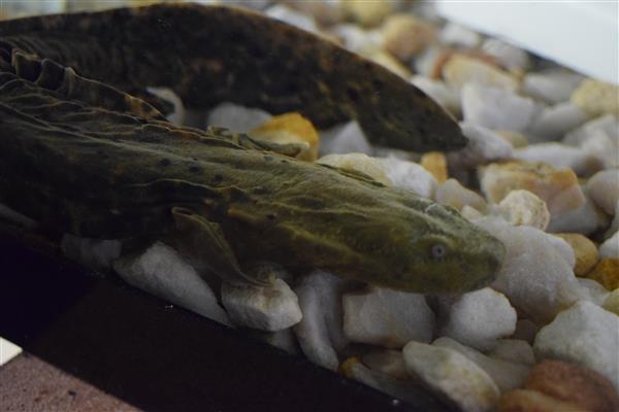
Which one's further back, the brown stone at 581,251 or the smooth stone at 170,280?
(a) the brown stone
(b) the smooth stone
(a) the brown stone
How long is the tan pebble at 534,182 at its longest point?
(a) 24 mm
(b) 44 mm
(b) 44 mm
